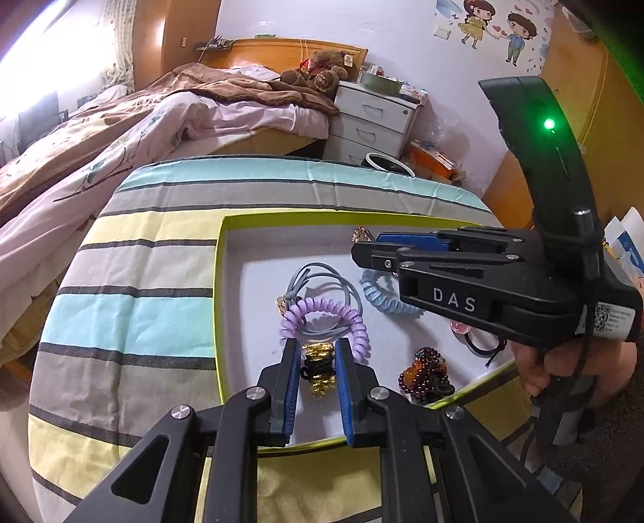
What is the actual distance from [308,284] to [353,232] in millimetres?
63

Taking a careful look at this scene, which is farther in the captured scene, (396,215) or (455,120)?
(455,120)

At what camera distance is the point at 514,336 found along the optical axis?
6.5cm

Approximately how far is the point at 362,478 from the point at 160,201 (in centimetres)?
28.9

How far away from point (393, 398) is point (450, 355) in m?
0.11

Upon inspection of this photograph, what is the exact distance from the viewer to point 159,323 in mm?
134

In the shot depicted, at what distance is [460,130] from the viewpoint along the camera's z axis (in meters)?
1.14

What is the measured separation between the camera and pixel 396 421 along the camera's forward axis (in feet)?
0.21

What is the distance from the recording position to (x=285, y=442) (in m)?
0.07

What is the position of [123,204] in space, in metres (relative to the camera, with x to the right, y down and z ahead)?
(-0.215, -0.084, 0.198)

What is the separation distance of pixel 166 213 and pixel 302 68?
1.55 m

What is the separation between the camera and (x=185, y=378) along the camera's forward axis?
0.12 metres

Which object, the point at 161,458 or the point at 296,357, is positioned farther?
the point at 296,357

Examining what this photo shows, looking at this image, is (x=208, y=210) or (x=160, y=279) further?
(x=208, y=210)

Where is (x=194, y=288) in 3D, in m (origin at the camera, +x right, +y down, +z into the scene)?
(-0.088, 0.005, 0.158)

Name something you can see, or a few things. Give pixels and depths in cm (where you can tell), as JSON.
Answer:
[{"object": "purple coil tie", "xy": [322, 318]}, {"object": "dark beaded bracelet", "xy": [427, 372]}, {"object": "green-rimmed white tray", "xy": [219, 282], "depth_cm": 13.6}, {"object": "grey elastic", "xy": [322, 282], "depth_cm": 18.1}]

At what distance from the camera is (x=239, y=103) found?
0.69 metres

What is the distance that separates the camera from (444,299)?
3.42 inches
